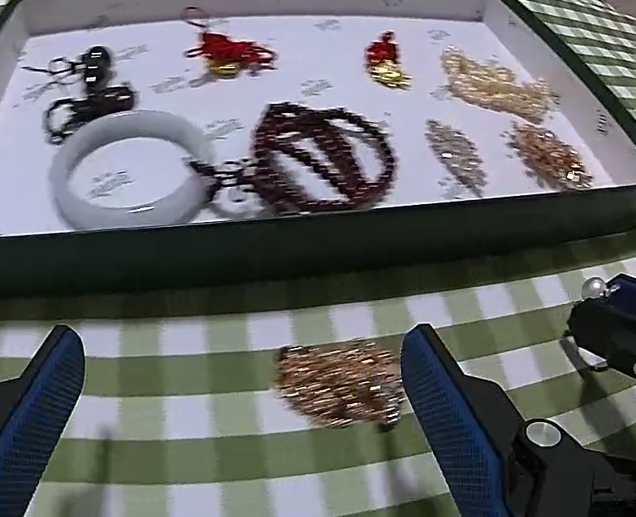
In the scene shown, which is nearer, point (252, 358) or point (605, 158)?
point (252, 358)

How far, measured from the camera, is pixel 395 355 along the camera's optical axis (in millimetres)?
167

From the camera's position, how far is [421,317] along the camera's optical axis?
0.582 ft

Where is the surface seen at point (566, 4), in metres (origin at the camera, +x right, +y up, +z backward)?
(0.245, 0.228, -0.389)

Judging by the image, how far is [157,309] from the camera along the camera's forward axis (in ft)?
0.541

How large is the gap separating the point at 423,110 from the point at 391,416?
0.539 ft

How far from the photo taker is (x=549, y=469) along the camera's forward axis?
7.3cm

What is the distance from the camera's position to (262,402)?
5.95 inches

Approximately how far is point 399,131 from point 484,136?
0.048m

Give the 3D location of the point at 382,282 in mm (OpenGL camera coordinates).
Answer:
(24, -9, -185)

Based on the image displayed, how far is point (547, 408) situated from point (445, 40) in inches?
9.61

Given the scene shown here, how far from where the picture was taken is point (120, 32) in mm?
268

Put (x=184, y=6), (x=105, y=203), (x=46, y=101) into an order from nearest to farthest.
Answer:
(x=105, y=203) < (x=46, y=101) < (x=184, y=6)

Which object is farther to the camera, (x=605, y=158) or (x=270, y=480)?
(x=605, y=158)

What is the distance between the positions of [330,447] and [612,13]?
0.504 meters

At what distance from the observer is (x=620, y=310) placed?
0.491 feet

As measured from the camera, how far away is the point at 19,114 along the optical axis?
214 mm

